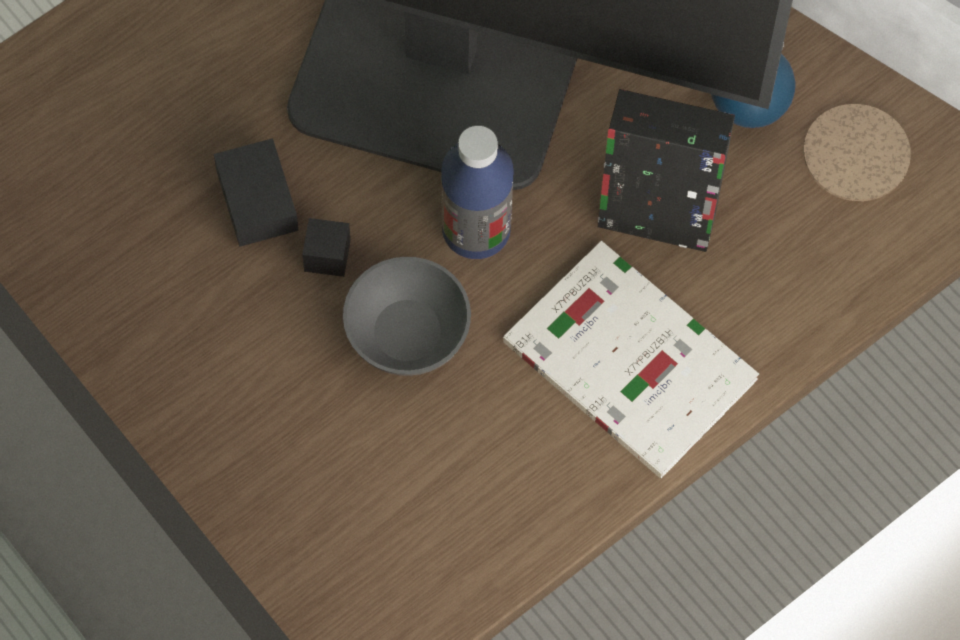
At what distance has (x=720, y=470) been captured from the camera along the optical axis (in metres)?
3.002

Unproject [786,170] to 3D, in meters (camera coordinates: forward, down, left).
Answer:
(2.408, -0.124, -0.255)

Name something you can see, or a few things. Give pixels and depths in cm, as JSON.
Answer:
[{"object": "coaster", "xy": [857, 152], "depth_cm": 241.1}, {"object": "cube", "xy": [326, 247], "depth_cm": 233.9}]

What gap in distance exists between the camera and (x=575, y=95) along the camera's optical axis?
95.84 inches

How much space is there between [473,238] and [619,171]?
137 mm

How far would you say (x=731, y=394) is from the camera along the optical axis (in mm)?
2315

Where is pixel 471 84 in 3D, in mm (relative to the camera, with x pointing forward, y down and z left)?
(2426, -197, 7)

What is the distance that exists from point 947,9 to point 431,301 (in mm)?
478

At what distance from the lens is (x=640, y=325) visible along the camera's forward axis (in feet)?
7.671

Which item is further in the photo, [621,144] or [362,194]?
[362,194]

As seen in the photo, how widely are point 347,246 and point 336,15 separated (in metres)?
0.219

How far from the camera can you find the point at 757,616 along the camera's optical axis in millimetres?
2940

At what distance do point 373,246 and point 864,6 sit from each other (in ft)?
1.483

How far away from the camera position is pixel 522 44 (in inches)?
96.14

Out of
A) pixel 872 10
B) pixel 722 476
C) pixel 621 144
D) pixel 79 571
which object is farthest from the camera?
pixel 722 476

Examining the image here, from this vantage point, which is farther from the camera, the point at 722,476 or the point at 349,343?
the point at 722,476

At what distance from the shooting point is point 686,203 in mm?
2305

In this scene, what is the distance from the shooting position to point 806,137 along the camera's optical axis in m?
2.416
